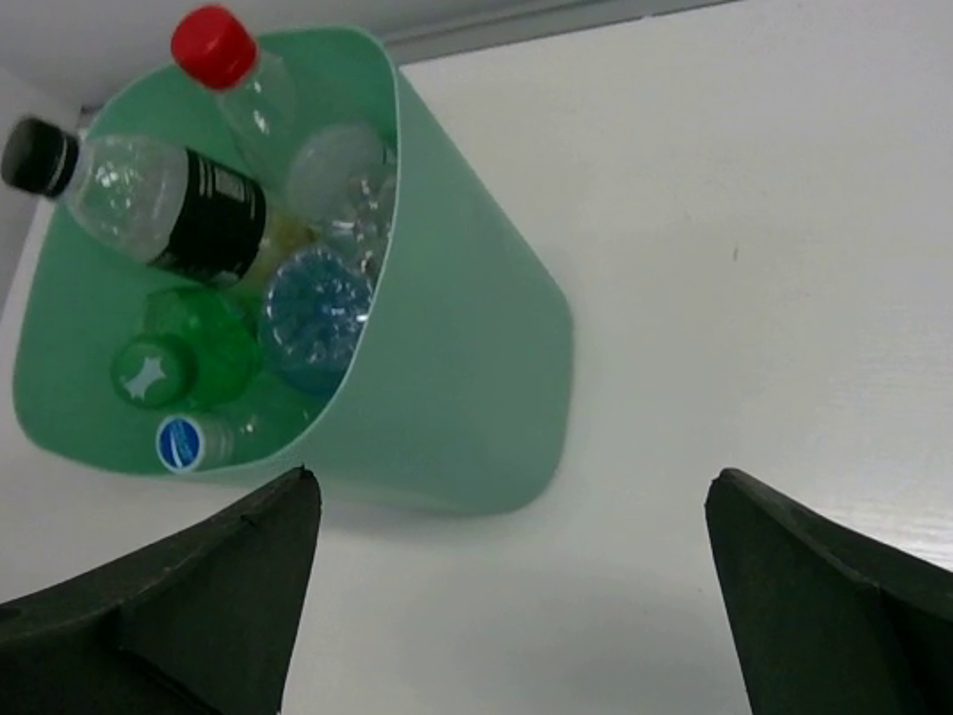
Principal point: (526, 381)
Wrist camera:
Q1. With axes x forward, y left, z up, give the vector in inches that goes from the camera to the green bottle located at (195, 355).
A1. (11.8, 5.6, 0.4)

